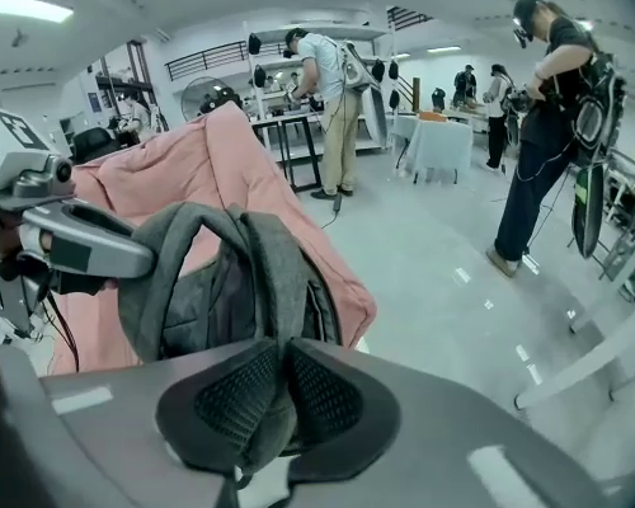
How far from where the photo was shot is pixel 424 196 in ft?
6.288

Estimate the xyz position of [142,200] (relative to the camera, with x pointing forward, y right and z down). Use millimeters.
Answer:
(350, -427, -136)

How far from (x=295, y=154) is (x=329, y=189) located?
1194 millimetres

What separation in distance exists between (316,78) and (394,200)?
1.273 meters

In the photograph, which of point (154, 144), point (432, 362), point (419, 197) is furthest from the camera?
point (419, 197)

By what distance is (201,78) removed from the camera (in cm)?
277.7

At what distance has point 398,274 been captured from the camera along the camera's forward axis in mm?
1165

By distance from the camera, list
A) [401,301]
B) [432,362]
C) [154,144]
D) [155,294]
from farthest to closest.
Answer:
[401,301] → [432,362] → [154,144] → [155,294]

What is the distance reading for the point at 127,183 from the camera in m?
0.318

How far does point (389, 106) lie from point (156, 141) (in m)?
3.557

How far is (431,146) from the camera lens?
1.833 metres

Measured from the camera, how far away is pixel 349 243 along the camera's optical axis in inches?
54.74

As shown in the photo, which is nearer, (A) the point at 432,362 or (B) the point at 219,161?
(B) the point at 219,161

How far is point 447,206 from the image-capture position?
175.9 cm

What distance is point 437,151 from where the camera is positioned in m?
1.873

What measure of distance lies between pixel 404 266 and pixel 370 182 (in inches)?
51.81

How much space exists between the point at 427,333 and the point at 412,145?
1.958 m

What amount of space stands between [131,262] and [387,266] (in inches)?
49.76

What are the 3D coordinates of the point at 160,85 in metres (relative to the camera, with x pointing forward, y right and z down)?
(2.615, -3.409, -3.956)

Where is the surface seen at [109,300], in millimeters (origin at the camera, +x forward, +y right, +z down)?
(324, -536, 130)

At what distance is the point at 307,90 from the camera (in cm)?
126.0

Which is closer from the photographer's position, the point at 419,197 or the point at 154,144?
the point at 154,144

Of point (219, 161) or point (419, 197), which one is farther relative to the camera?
point (419, 197)
